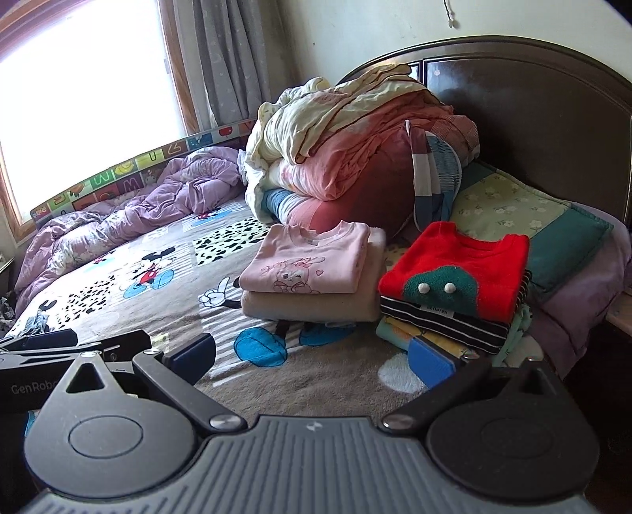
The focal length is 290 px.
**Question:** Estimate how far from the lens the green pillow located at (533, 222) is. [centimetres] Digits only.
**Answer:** 43.4

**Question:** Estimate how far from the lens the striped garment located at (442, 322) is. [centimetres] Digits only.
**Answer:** 32.6

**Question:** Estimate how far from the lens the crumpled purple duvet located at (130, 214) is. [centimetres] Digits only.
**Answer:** 133.0

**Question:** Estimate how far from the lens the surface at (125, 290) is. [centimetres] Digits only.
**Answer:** 80.4

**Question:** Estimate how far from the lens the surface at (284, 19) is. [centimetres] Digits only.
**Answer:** 146.5

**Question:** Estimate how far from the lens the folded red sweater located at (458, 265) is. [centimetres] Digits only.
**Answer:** 32.9

